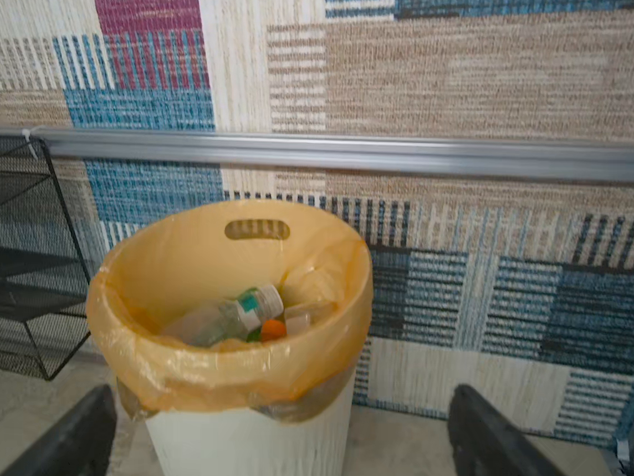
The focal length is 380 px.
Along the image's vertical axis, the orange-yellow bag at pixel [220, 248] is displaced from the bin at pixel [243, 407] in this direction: up.
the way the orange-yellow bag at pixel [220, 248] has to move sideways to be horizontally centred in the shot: right.
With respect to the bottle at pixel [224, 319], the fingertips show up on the right side of the frame.
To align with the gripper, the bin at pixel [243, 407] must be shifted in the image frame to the right.
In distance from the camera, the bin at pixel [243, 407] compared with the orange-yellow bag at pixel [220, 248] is closer.
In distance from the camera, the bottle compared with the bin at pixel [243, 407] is farther.
